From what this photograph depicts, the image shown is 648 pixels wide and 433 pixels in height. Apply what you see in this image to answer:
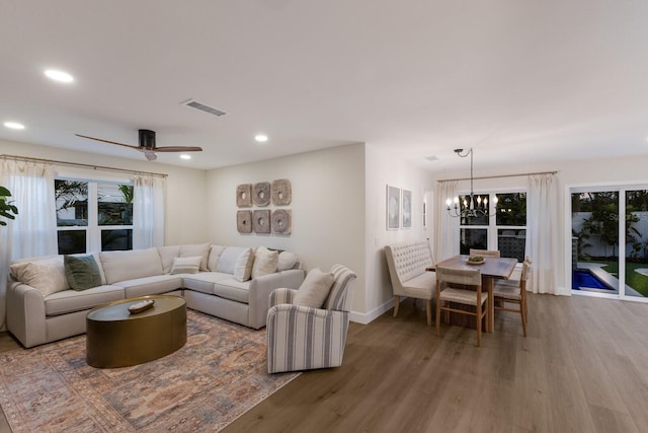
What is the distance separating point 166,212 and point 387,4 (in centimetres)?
521

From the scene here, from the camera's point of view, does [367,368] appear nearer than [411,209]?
Yes

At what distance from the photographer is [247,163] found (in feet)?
17.5

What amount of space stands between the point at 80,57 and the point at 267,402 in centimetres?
272

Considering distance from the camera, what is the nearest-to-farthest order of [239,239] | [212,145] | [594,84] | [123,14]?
[123,14], [594,84], [212,145], [239,239]

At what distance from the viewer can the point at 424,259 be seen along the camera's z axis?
17.1ft

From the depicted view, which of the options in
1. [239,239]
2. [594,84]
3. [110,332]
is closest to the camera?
[594,84]

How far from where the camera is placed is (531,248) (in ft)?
18.0

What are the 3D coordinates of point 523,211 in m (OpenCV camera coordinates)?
(3.96, -0.10, 5.74)

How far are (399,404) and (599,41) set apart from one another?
2.72 metres

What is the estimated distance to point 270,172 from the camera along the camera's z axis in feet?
16.3

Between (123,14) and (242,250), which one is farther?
(242,250)

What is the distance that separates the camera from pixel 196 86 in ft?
7.54

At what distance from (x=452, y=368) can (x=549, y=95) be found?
256cm

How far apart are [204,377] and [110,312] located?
126cm

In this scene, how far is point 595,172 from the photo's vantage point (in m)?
5.08

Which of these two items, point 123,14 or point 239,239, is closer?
point 123,14

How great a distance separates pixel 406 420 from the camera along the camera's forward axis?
2033 mm

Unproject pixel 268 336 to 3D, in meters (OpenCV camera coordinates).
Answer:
(-0.49, 1.06, 2.56)

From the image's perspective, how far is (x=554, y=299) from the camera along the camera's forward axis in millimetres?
5008

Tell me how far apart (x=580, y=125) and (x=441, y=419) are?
11.1ft

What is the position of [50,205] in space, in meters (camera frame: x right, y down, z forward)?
(-3.80, -0.15, 4.02)

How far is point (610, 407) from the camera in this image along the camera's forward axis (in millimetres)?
2174
